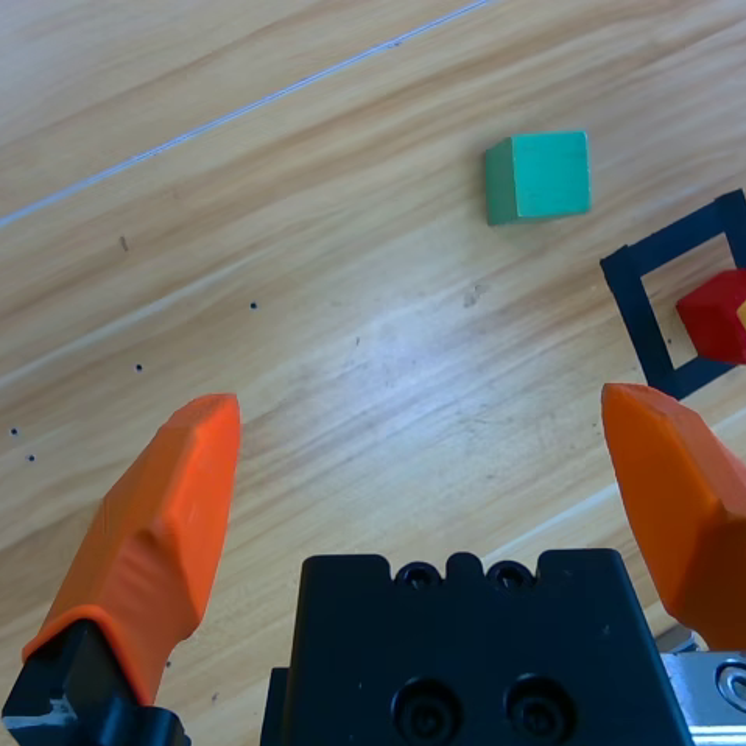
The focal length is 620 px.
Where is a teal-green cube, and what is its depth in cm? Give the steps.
Pixel: (539, 170)
Opposite edges: (487, 181), (589, 174)
Size in the image = sqrt((589 - 487)^2 + (181 - 174)^2) = 102 px
Physical size ≈ 5.2 cm
Distance = focal length * physical size / size in the image = 620 * 5.2 / 102 = 31.6 cm
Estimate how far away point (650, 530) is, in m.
0.115
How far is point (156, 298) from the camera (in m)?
0.313
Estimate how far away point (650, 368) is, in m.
0.373
